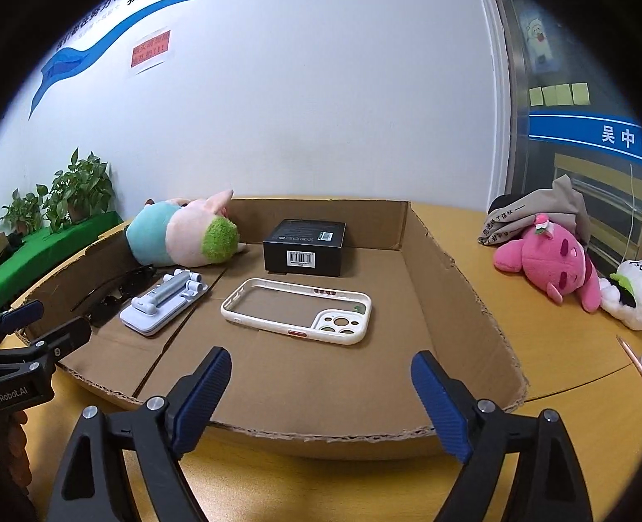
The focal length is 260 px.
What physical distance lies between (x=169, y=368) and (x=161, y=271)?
20.8 centimetres

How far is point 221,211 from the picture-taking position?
34.7 centimetres

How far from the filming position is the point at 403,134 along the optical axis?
78.2 cm

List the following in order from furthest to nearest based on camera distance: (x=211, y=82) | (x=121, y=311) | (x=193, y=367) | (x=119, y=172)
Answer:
(x=119, y=172)
(x=211, y=82)
(x=121, y=311)
(x=193, y=367)

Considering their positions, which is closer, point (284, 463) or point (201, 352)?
point (284, 463)

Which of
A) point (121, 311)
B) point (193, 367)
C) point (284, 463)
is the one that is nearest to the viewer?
point (284, 463)

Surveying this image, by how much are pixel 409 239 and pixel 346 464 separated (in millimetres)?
309

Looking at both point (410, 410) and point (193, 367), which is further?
point (193, 367)

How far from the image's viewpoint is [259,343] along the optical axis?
0.737 ft

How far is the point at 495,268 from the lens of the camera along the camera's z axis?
0.393 metres

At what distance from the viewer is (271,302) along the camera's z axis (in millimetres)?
285

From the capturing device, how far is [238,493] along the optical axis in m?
0.101

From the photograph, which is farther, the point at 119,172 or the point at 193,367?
the point at 119,172

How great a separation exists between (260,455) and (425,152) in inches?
37.00

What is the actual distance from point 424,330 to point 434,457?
0.138 metres

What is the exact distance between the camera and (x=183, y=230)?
313mm

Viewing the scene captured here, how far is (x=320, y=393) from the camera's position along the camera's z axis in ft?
0.583

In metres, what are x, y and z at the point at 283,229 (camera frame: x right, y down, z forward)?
(-0.053, -0.045, 0.367)

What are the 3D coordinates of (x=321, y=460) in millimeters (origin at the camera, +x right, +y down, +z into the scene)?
(0, 127, 128)

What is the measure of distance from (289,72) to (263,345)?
892 mm

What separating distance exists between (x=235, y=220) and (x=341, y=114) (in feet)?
1.950

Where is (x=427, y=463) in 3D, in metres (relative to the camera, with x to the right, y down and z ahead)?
(0.072, 0.132, 0.120)

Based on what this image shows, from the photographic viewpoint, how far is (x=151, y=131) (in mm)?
818
